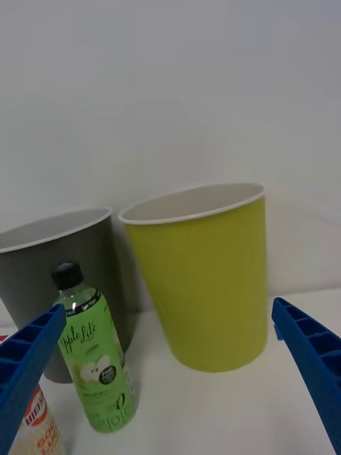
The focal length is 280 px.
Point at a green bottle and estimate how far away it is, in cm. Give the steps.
Location: (90, 345)
Edges: (62, 354), (117, 338)
Span in pixels = sqrt((117 - 62)**2 + (354 - 338)**2) = 57 px
Actual span ~ 6.1 cm
Depth = focal length * actual span / span in pixels = 280 * 6.1 / 57 = 30.0 cm
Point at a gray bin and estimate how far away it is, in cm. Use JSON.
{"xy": [26, 259], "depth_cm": 33.5}
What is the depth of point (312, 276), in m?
0.505
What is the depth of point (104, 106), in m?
0.440
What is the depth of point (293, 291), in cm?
51.9
